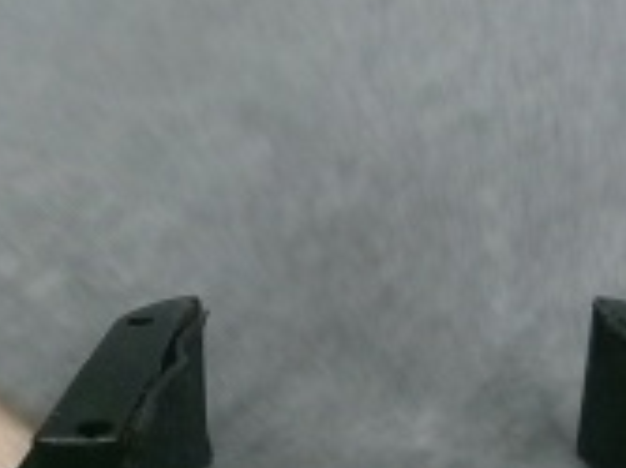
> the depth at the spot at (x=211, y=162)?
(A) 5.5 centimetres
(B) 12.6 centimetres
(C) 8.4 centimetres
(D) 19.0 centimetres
(B)
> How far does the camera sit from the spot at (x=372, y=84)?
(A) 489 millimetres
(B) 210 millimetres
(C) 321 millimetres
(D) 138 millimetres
(D)
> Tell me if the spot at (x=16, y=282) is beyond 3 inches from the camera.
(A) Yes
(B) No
(A)
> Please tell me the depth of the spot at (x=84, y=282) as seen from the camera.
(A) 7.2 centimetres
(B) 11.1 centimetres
(B)
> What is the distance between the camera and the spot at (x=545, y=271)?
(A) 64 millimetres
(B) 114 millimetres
(B)
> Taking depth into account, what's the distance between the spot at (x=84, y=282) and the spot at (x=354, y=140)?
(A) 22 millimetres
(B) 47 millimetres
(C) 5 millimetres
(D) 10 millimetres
(B)
